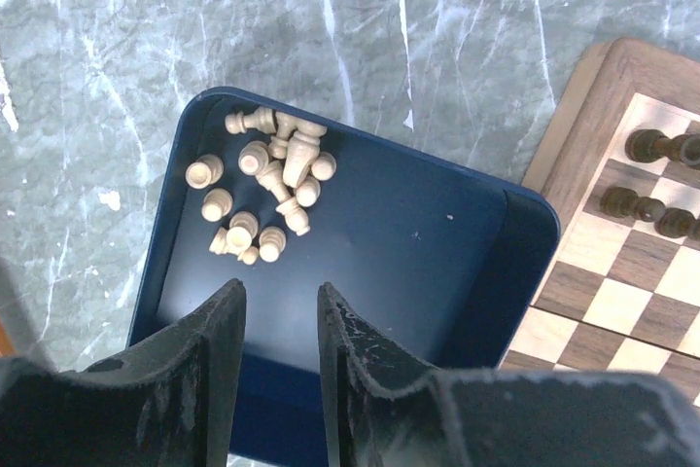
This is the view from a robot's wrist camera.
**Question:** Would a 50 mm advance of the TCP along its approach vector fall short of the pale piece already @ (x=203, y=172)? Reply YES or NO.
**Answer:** YES

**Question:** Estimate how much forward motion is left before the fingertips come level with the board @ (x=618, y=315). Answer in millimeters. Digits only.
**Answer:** 37

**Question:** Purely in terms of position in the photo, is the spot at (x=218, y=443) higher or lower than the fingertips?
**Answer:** lower

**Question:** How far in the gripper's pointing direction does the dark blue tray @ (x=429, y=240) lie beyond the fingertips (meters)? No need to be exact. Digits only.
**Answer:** 0.08

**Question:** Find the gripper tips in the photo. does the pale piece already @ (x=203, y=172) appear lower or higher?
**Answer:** higher

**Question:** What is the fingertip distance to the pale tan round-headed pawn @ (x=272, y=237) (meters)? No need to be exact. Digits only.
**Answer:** 0.09

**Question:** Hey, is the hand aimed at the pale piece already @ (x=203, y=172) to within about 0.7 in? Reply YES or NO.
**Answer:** NO

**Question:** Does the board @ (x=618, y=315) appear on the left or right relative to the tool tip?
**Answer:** right

